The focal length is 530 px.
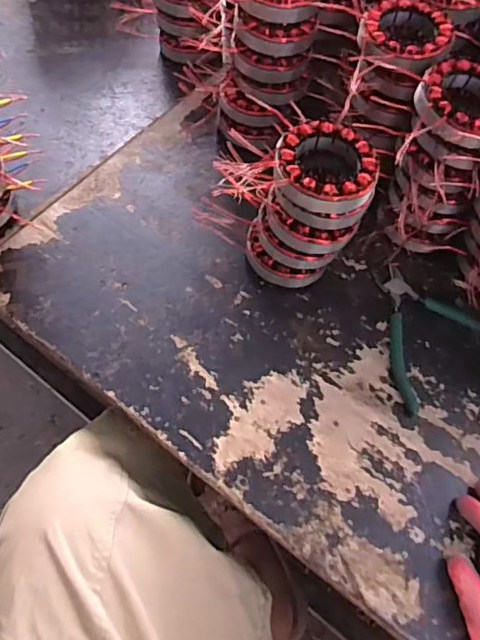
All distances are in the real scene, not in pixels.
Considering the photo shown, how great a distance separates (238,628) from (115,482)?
6.95 inches

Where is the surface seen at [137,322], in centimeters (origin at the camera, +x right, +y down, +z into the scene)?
(-9.9, -0.1, 52.0)

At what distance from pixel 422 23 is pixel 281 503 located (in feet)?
1.512

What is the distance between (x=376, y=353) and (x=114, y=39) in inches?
21.94

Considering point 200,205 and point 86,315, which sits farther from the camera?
point 200,205

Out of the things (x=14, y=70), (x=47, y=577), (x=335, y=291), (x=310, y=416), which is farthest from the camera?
(x=14, y=70)

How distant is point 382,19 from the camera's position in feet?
1.612

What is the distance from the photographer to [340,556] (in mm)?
448

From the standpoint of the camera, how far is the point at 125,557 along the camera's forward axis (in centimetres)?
46.0

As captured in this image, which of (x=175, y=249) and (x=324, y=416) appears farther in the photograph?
(x=175, y=249)

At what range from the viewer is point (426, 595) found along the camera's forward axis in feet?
1.461

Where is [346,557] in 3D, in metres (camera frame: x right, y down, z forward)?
(0.082, 0.178, 0.449)

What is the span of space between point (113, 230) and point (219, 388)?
20.5 cm

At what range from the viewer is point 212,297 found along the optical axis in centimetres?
54.0

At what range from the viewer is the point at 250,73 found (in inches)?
21.46

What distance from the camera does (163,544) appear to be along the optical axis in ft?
1.603

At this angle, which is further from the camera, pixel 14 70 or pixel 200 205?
pixel 14 70

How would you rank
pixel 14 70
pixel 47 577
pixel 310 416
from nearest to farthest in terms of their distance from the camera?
pixel 47 577 < pixel 310 416 < pixel 14 70

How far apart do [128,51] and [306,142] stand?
15.45 inches

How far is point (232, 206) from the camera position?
58.5cm

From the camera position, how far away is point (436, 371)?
0.529m

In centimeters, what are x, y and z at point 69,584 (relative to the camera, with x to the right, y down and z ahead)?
(-12.4, 18.7, 42.8)

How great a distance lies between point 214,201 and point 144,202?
3.10 inches
